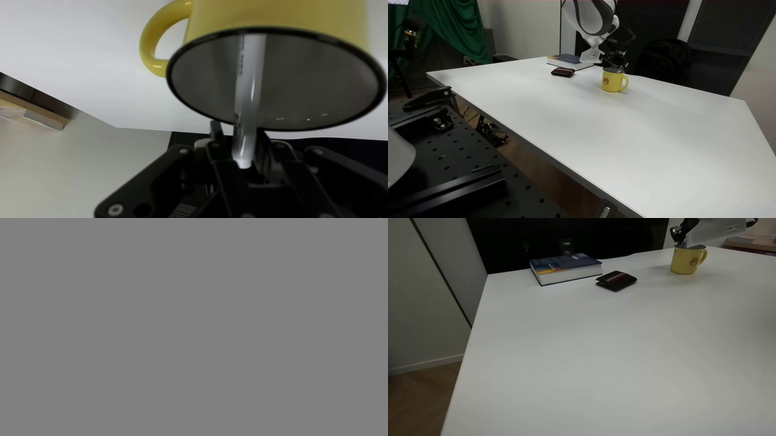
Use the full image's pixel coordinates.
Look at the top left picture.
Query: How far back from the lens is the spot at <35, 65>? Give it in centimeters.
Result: The spot at <35, 65> sits about 34.8 cm away.
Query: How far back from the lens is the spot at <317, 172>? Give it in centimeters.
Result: The spot at <317, 172> sits about 11.6 cm away.
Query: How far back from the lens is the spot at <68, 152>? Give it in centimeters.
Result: The spot at <68, 152> sits about 109.6 cm away.
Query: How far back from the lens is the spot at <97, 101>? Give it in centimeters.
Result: The spot at <97, 101> sits about 44.7 cm away.
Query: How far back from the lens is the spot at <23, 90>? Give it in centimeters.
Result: The spot at <23, 90> sits about 130.9 cm away.
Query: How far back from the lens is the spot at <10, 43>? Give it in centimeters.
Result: The spot at <10, 43> sits about 29.3 cm away.
